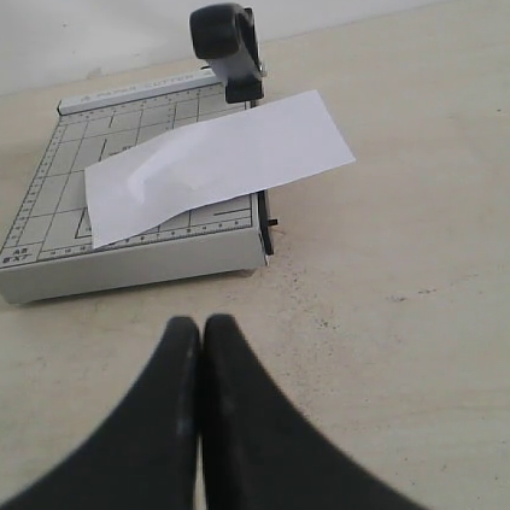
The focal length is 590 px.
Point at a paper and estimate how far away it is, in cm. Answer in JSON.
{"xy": [156, 188], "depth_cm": 41.1}
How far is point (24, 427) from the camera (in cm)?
33.0
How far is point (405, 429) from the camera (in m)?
0.28
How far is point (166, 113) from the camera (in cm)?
49.9
